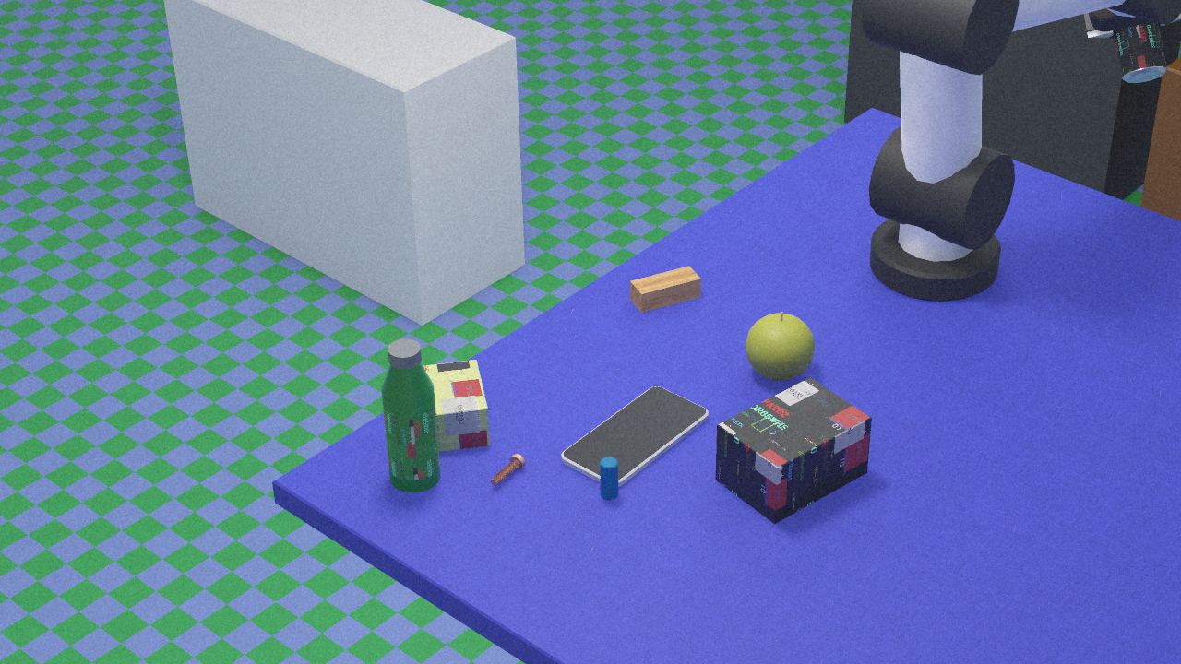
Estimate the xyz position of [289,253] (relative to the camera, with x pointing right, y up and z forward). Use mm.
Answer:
(-579, 152, 3694)

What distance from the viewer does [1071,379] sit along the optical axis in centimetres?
195.6

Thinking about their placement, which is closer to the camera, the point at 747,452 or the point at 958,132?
the point at 747,452

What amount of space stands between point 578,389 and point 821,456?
0.964 ft

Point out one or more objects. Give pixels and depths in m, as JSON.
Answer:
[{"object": "bolt", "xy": [511, 467], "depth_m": 1.836}, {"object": "bottle", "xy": [410, 420], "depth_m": 1.773}]

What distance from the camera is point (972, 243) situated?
204.3 cm

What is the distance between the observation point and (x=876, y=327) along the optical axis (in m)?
2.037

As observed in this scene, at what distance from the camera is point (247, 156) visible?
11.951 ft

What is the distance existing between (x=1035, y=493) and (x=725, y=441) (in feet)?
0.976

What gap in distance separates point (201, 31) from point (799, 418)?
2088 mm

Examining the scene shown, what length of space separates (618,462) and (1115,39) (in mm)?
922

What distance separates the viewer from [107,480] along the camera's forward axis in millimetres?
3144

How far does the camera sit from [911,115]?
6.497ft

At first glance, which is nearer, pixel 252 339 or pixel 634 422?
pixel 634 422

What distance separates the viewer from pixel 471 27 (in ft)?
11.207

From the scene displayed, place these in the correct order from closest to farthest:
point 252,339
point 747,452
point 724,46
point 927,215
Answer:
point 747,452 < point 927,215 < point 252,339 < point 724,46

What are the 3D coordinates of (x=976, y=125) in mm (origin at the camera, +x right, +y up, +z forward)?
(399, 213, 1987)

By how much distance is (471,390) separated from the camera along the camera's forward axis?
1.878m
